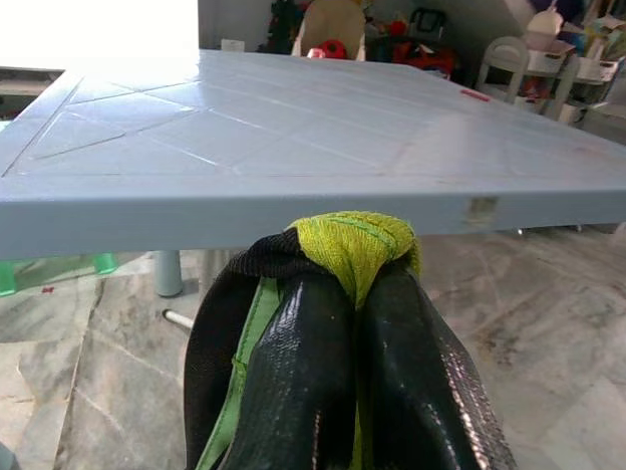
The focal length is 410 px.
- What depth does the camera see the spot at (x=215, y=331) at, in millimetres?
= 109
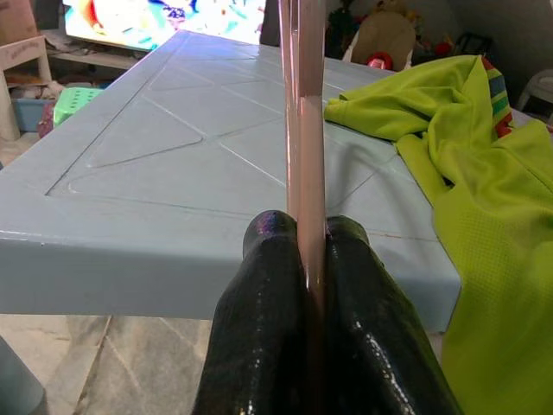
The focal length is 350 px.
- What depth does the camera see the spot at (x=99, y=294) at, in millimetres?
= 142
